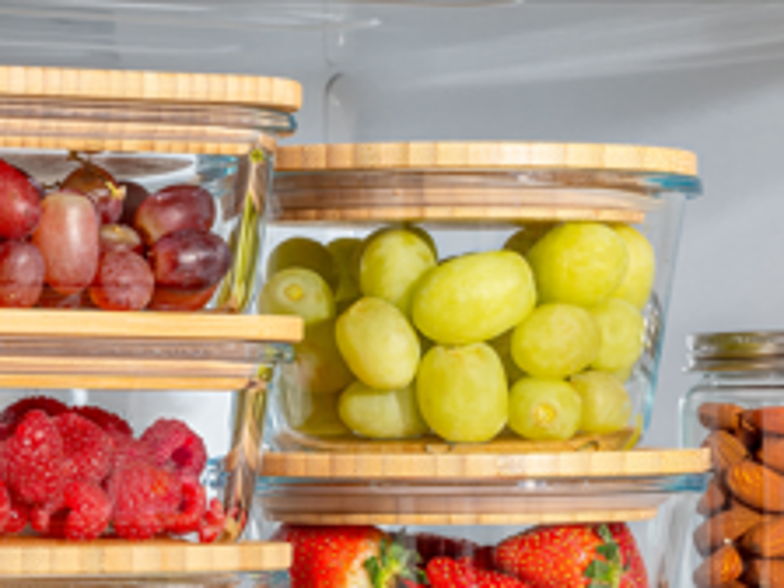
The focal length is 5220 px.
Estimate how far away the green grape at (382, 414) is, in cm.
140.5
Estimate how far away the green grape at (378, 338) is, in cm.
139.3
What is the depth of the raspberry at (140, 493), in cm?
133.9
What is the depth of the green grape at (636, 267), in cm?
140.8
